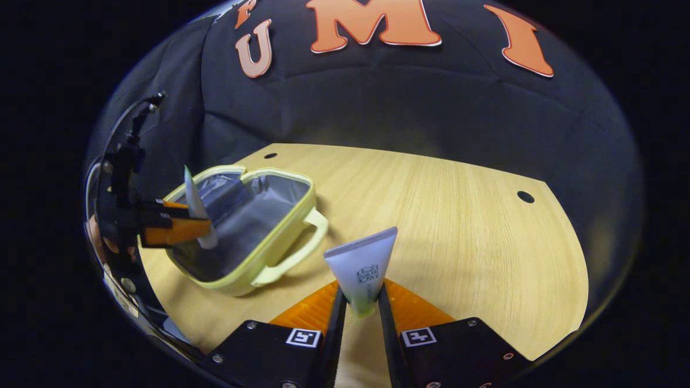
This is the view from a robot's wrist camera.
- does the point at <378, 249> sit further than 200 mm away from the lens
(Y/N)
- N.
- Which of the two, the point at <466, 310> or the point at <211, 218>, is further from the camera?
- The point at <211, 218>.
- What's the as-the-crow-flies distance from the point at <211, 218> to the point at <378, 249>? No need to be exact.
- 361 mm.
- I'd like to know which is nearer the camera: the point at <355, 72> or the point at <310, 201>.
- The point at <310, 201>.
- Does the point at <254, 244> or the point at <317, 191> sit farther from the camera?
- The point at <317, 191>.
